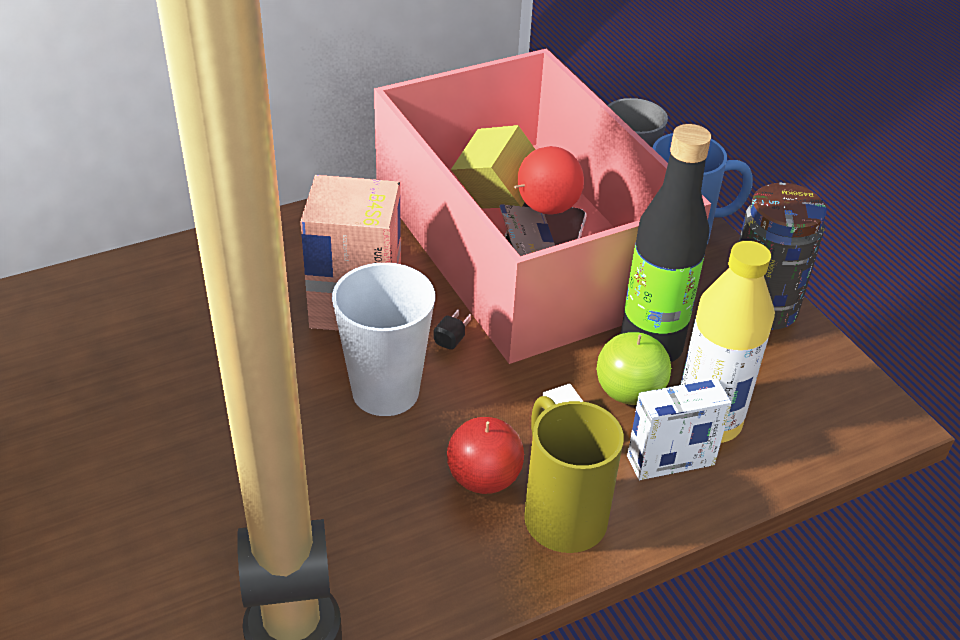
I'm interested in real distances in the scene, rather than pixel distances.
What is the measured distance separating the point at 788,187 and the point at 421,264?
0.359 meters

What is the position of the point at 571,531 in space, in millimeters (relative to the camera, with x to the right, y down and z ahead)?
(70, 162, 885)

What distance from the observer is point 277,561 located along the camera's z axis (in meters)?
0.729

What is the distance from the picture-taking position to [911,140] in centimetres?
265.0

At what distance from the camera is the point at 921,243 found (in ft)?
7.777

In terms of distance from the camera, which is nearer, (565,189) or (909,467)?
(909,467)

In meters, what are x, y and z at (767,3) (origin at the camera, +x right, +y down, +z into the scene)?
(0.774, -0.852, 3.114)

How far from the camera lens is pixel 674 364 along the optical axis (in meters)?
1.062

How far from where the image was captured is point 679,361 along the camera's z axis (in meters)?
1.066

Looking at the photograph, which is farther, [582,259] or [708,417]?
[582,259]

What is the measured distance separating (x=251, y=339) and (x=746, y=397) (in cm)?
51.7

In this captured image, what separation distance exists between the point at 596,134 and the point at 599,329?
22.0 cm

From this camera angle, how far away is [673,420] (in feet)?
3.008

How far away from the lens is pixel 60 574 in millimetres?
870

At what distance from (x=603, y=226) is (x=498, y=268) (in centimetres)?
22.9

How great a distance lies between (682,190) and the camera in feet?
3.100

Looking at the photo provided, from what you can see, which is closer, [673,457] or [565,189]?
[673,457]
